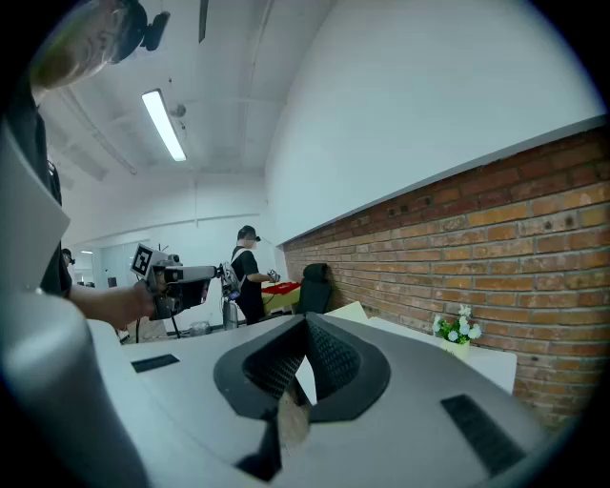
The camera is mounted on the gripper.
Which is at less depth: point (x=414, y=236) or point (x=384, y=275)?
Point (x=414, y=236) is in front.
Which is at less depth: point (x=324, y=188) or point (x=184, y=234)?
Point (x=324, y=188) is in front.
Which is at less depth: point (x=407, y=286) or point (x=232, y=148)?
Point (x=407, y=286) is in front.
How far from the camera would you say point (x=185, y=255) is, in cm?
About 224.3 centimeters from the camera.
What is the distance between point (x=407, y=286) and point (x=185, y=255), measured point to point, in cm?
About 319.9 centimeters apart.
